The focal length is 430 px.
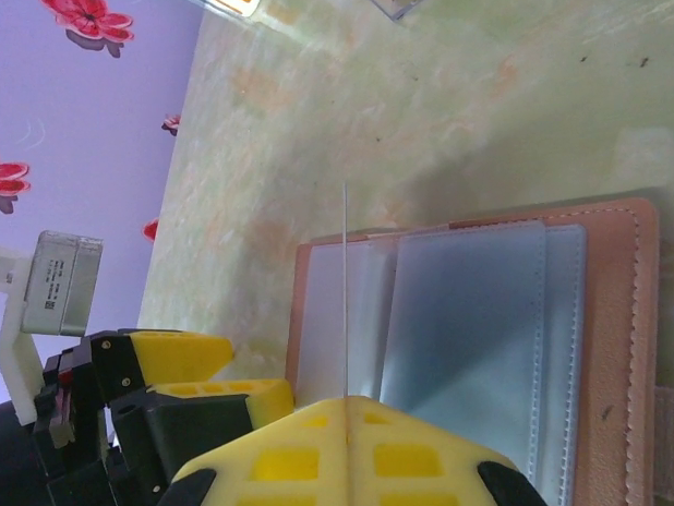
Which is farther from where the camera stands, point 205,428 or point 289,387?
point 289,387

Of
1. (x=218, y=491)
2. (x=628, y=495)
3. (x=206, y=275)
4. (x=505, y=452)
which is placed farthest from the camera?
(x=206, y=275)

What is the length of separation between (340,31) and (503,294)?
197 millimetres

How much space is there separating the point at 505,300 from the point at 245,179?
0.833 ft

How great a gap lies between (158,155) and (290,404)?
58.8 centimetres

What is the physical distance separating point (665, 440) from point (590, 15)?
113 millimetres

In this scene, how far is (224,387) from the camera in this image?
175 millimetres

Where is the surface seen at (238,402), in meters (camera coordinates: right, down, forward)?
(-0.038, 0.058, 0.163)

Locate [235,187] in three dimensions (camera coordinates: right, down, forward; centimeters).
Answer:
(-8.4, -5.4, 34.8)

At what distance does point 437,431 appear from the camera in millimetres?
74

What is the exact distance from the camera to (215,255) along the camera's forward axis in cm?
35.6

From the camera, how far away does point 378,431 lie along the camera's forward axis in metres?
0.07

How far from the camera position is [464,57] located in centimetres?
16.0

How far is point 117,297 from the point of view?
62.9 cm

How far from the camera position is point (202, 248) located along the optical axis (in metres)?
0.39

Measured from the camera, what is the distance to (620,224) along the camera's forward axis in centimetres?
10.1

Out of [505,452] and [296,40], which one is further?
[296,40]

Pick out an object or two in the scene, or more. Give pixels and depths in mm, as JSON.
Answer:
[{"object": "card holder", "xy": [618, 350], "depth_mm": 96}]
